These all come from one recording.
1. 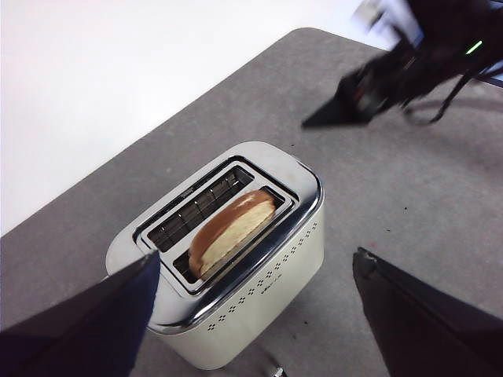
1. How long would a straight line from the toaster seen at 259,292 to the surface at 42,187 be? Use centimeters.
52.2 centimeters
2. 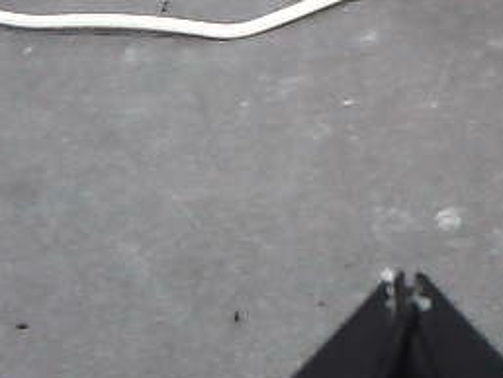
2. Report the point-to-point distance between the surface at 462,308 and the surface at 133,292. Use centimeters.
11.4 centimeters
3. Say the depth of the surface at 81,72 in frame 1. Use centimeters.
63.9 centimeters
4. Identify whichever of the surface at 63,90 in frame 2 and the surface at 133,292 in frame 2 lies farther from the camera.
the surface at 63,90 in frame 2
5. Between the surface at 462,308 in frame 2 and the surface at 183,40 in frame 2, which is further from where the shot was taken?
the surface at 183,40 in frame 2
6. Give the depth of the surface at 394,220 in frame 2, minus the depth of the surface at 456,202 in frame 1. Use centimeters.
-25.6 centimeters
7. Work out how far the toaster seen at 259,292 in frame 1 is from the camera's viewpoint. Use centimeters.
39.8 centimeters
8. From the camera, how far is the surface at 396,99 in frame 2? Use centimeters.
39.3 centimeters
